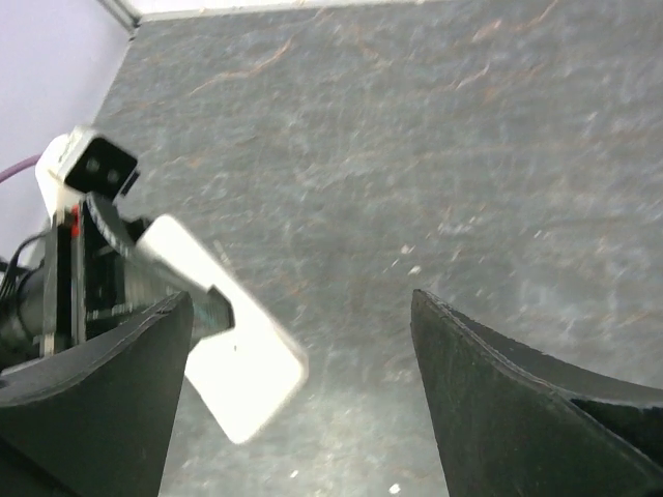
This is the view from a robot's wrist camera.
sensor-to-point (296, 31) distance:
638 mm
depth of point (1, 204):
699 mm
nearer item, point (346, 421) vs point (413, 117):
Point (346, 421)
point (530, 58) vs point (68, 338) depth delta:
264 mm
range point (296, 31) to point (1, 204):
551 mm
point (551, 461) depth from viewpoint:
67 mm
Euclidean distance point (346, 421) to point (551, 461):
391 mm
